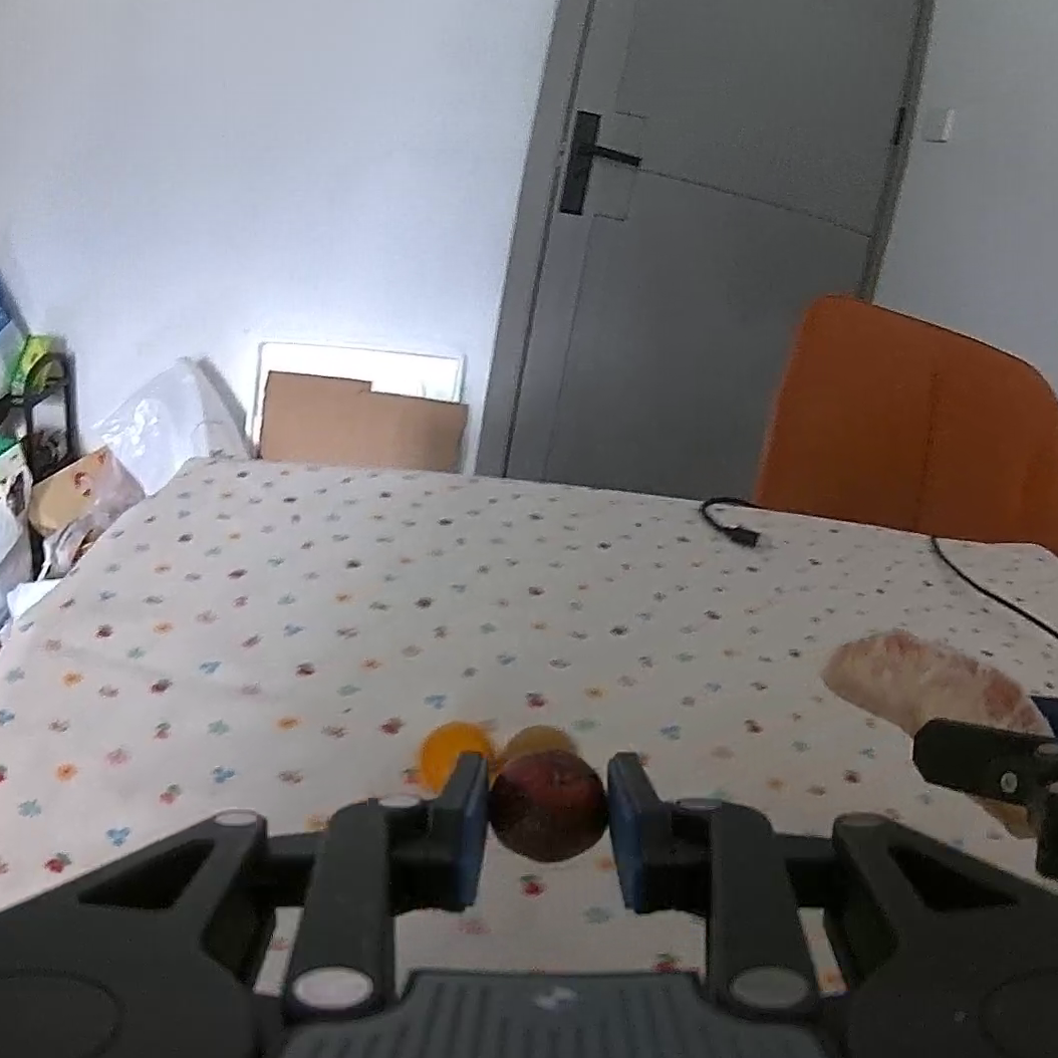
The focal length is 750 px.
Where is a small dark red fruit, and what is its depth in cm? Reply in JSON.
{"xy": [547, 803], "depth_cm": 13.1}
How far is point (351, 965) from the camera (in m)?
0.06
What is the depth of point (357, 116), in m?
1.30
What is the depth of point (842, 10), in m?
1.25
